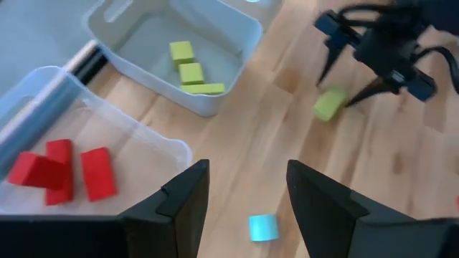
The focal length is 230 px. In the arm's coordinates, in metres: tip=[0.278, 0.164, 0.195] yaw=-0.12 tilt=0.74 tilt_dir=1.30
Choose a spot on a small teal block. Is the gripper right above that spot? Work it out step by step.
Small teal block: pixel (263, 229)
Going straight down, the gripper lands at: (217, 204)
Gap right in the picture ~ 0.058 m
Gap up in the picture ~ -0.030 m
Picture right, in the arm's axes = (cos(yaw), sin(yaw)) = (cos(-0.12), sin(-0.12)) = (0.993, -0.120)
Picture up, in the arm's axes = (-sin(yaw), cos(yaw)) = (0.120, 0.993)
Move = gap right * picture right + gap up * picture up = 0.058 * (0.993, -0.120) + (-0.030) * (0.120, 0.993) = (0.054, -0.037) m
Target = tip + move = (0.278, 0.164) + (0.054, -0.037) = (0.332, 0.127) m
Distance to move = sqrt(0.054**2 + (-0.037)**2) = 0.065 m
Lined up (within 0.02 m)? 0.065 >= 0.02, so no
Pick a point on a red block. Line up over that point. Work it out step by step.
Red block: pixel (96, 164)
Going straight down, the gripper lands at: (217, 204)
Gap right in the picture ~ -0.150 m
Gap up in the picture ~ 0.042 m
Picture right, in the arm's axes = (cos(yaw), sin(yaw)) = (cos(-0.12), sin(-0.12)) = (0.993, -0.120)
Picture up, in the arm's axes = (-sin(yaw), cos(yaw)) = (0.120, 0.993)
Move = gap right * picture right + gap up * picture up = -0.150 * (0.993, -0.120) + 0.042 * (0.120, 0.993) = (-0.144, 0.060) m
Target = tip + move = (0.278, 0.164) + (-0.144, 0.060) = (0.134, 0.224) m
Distance to move = sqrt((-0.144)**2 + 0.060**2) = 0.156 m
Lined up already (within 0.02 m)? 0.156 >= 0.02, so no
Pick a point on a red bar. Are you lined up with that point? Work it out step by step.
Red bar: pixel (37, 171)
Going straight down, the gripper lands at: (217, 204)
Gap right in the picture ~ -0.182 m
Gap up in the picture ~ 0.023 m
Picture right, in the arm's axes = (cos(yaw), sin(yaw)) = (cos(-0.12), sin(-0.12)) = (0.993, -0.120)
Picture up, in the arm's axes = (-sin(yaw), cos(yaw)) = (0.120, 0.993)
Move = gap right * picture right + gap up * picture up = -0.182 * (0.993, -0.120) + 0.023 * (0.120, 0.993) = (-0.178, 0.045) m
Target = tip + move = (0.278, 0.164) + (-0.178, 0.045) = (0.100, 0.209) m
Distance to move = sqrt((-0.178)**2 + 0.045**2) = 0.184 m
Lined up (within 0.02 m)? 0.184 >= 0.02, so no
